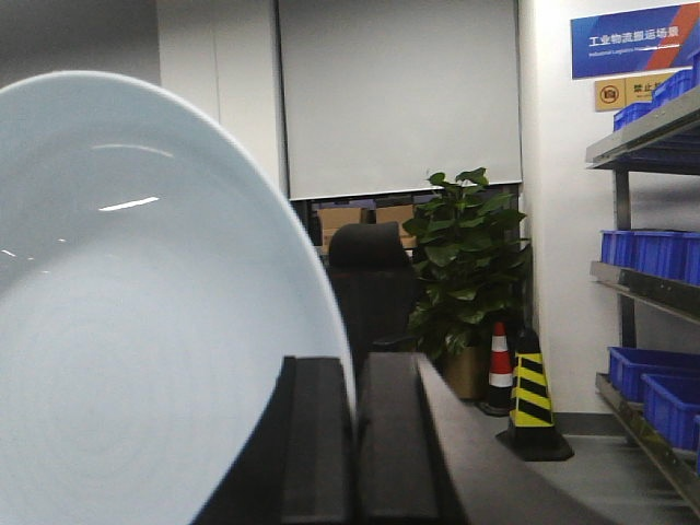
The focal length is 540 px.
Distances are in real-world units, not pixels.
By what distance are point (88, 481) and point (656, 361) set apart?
7.724ft

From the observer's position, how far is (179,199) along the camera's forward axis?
171 mm

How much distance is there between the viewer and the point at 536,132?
2.55 m

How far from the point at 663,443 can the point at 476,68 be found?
7.109 ft

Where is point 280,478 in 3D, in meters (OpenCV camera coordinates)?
(-0.010, 0.032, 0.075)

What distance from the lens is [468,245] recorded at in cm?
276.6

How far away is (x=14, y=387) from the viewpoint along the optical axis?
0.17 m

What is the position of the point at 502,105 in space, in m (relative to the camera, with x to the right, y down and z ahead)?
(0.862, -0.784, 3.062)

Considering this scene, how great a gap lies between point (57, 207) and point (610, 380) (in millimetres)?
2409

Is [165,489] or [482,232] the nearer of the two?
[165,489]

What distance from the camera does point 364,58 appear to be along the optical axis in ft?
10.81

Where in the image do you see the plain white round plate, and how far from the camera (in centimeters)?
(143, 307), 17.2 centimeters

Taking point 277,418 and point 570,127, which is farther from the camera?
point 570,127

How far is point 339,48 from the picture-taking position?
10.976 ft

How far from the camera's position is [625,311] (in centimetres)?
230.3

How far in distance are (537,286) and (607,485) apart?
0.91 metres

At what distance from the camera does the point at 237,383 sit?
0.16 m

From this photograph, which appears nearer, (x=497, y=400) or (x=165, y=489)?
(x=165, y=489)
